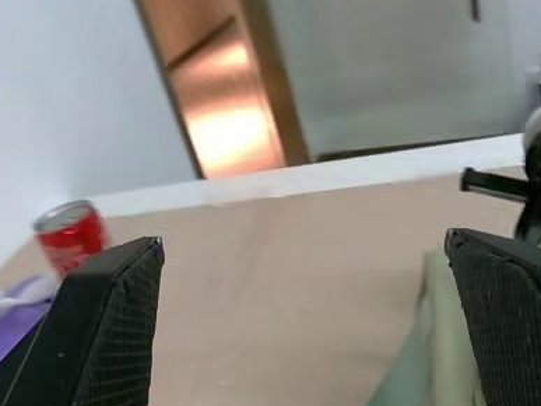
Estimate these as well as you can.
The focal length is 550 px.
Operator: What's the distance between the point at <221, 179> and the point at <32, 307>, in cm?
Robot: about 35.7 cm
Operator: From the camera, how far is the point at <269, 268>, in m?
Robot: about 0.560 m
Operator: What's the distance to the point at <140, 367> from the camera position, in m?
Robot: about 0.081 m
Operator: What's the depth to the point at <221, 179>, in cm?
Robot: about 78.9 cm
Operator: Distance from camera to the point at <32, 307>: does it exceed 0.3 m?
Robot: yes
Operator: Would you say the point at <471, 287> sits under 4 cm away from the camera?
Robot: no
